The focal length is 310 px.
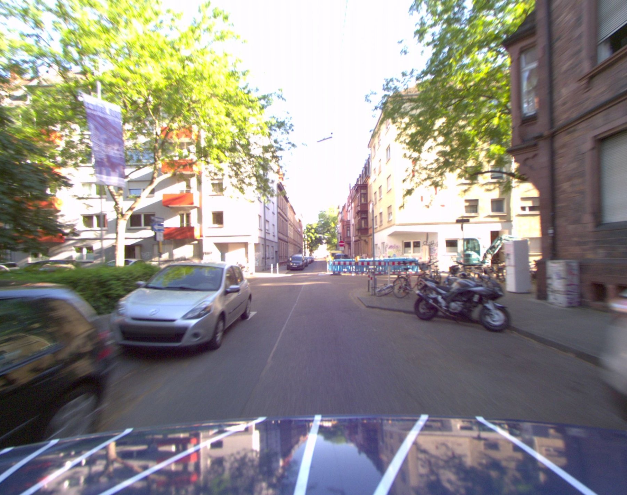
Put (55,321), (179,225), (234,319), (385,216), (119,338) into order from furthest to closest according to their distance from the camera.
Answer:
(385,216) > (179,225) > (234,319) > (119,338) > (55,321)

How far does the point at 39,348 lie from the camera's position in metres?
2.29

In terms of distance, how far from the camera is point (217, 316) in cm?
549

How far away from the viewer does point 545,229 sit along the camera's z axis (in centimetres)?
857

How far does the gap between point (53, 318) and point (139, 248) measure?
90.8ft

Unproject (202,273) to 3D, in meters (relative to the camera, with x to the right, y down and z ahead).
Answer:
(-2.25, 0.52, 6.38)

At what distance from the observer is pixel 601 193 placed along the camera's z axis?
7.14 metres

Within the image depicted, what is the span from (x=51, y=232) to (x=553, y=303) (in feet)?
48.6

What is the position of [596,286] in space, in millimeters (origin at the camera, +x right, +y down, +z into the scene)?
(6435, 881, 7043)

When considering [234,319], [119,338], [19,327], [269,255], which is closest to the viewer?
[19,327]

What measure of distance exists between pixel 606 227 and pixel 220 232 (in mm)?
24784

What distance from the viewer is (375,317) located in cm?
822

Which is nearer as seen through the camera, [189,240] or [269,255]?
[189,240]

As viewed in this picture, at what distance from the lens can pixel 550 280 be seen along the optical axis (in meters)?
8.02

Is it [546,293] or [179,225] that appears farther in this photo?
[179,225]

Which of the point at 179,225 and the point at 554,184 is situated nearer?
the point at 554,184

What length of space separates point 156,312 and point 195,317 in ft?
1.91

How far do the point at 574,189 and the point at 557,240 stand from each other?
1.39 metres

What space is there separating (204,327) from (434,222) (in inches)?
948

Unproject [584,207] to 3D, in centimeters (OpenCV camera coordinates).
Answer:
(651, -96, 750)

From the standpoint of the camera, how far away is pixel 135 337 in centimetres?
457

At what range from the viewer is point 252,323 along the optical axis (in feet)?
26.4

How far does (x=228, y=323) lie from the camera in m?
5.93
